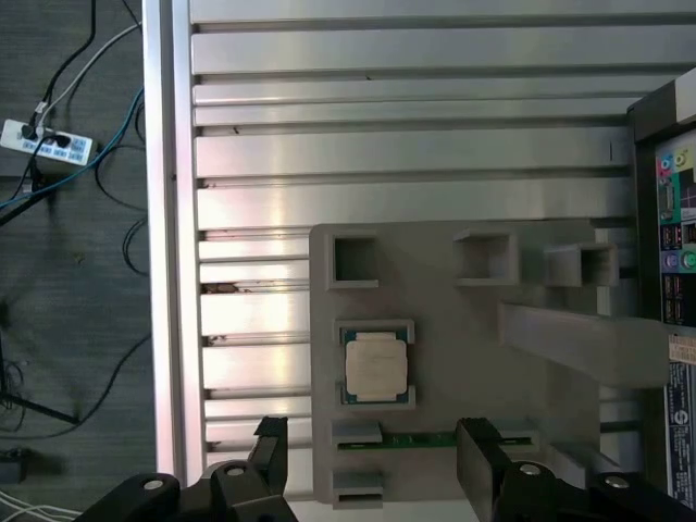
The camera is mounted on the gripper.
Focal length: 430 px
1. What distance is there between the cpu seen at (x=375, y=367) and the thin green module seen at (x=420, y=438)?
6 centimeters
2. Depth to the cpu seen at (x=375, y=367), please.
30 centimeters
3. What is the depth value of the thin green module seen at (x=420, y=438)?
31 centimeters
4. Depth to the grey fixture tray seen at (x=457, y=327), please.
32 centimeters
5. Tell me the distance between the camera and the spot at (x=488, y=189).
33 centimeters
